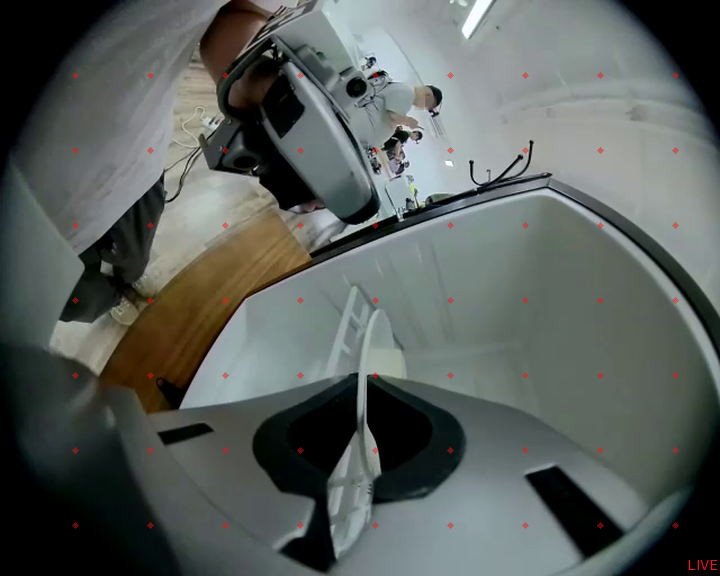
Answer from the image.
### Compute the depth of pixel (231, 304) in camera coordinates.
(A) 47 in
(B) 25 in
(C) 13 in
(C)

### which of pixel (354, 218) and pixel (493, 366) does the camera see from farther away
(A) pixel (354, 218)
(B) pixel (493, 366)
(B)

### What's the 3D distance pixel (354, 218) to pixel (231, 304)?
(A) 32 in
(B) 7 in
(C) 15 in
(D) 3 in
(C)

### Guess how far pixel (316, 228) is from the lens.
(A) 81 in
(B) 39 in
(A)

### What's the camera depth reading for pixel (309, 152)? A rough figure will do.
3 in

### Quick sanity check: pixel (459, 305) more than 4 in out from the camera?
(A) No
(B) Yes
(B)

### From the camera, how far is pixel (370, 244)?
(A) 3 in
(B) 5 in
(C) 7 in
(C)

